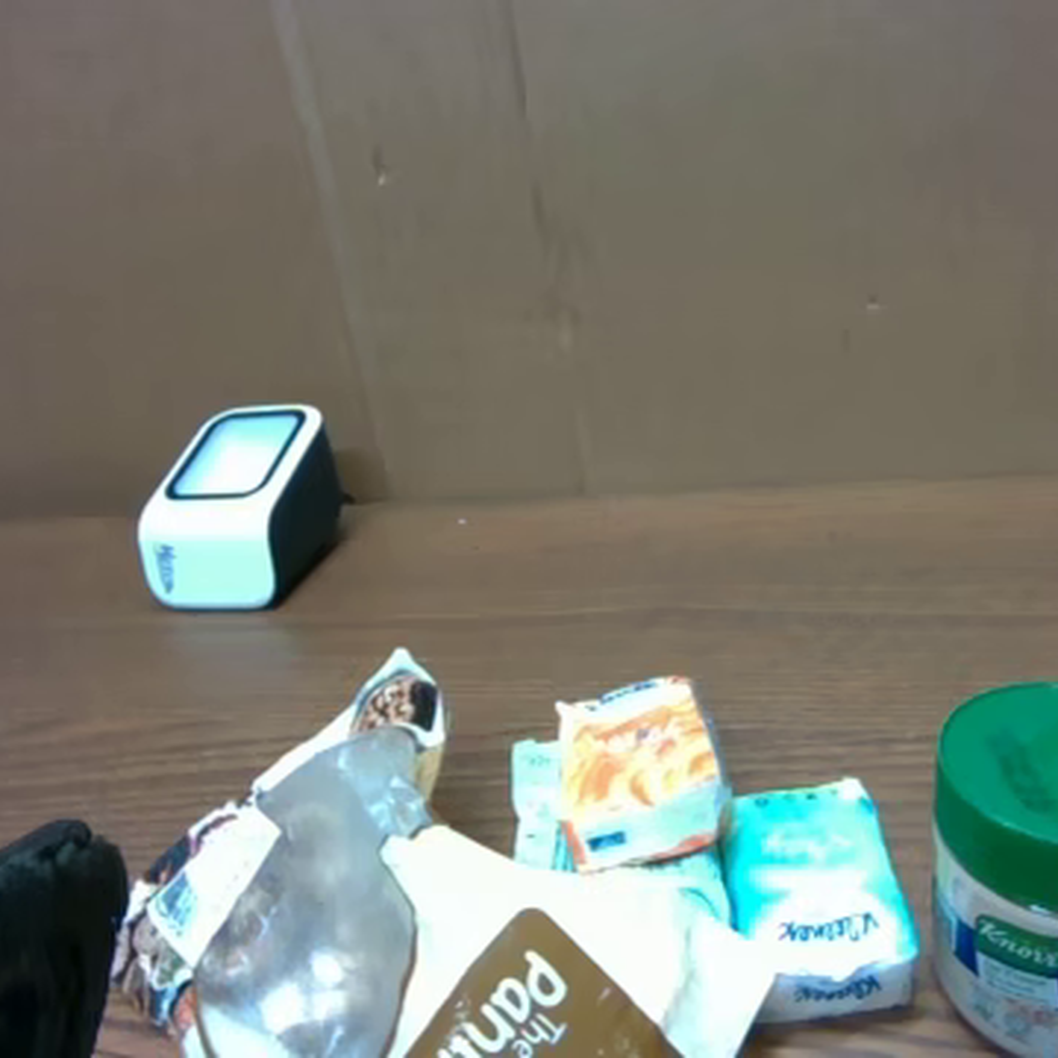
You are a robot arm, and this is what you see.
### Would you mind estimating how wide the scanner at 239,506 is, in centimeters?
11.8 cm

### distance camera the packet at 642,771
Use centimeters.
30.6 cm

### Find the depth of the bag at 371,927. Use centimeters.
26.5 cm

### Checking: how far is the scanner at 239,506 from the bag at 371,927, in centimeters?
35.3 cm

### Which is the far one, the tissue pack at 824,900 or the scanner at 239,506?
the scanner

